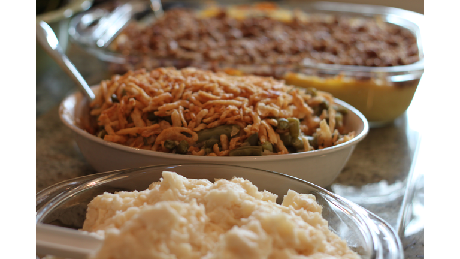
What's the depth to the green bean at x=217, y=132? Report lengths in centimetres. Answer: 41.9 cm
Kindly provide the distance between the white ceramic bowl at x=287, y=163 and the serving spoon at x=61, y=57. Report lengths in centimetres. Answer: 25.5 cm
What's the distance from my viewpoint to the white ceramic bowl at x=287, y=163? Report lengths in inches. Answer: 15.8 in
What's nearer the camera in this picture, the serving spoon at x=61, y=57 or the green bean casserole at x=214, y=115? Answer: The green bean casserole
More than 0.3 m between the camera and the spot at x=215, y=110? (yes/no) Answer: Yes
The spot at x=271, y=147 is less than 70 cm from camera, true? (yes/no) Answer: Yes
